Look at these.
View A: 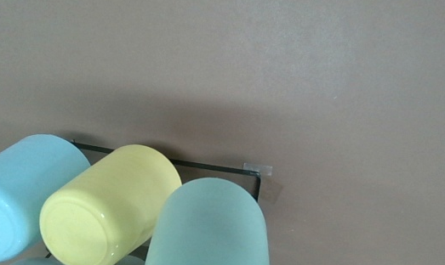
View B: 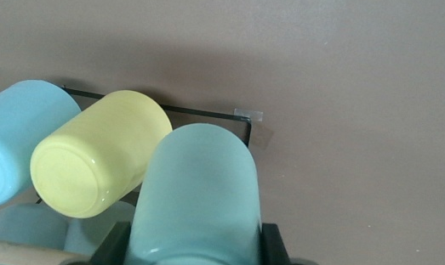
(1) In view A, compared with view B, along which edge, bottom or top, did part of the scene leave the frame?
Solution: bottom
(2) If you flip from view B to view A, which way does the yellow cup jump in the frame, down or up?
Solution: down
